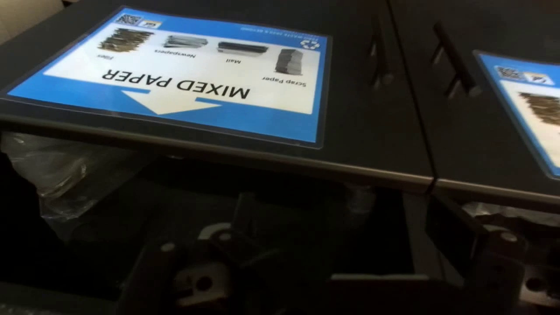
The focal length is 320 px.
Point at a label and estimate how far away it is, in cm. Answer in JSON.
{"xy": [224, 75], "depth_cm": 34.7}
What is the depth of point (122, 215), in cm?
48.4
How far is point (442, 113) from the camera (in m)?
0.331
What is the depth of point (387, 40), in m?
0.451
